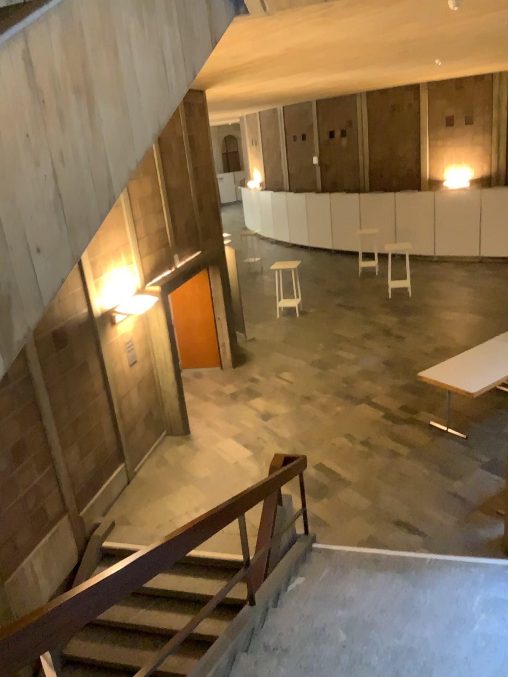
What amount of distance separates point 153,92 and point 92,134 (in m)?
0.66

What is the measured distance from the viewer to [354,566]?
14.9 feet

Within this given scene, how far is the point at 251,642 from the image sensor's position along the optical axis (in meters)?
3.35

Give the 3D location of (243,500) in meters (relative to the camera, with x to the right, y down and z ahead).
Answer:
(-0.05, 0.96, 3.20)

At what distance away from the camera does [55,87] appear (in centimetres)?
206

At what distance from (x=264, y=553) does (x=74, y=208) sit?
297 centimetres

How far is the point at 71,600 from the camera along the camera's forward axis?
1792 millimetres

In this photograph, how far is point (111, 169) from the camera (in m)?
2.44

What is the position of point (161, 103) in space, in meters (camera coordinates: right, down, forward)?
(-0.47, -1.17, 2.89)

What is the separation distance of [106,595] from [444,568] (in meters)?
3.28

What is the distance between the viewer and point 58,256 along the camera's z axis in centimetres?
207

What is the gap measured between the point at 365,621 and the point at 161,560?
200cm

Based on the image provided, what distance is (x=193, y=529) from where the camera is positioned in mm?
2680

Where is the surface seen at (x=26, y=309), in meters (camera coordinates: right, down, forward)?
(-0.75, -0.07, 1.88)

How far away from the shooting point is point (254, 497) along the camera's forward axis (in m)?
3.30

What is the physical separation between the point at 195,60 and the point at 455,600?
4.00m

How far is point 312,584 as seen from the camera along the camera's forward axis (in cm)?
426
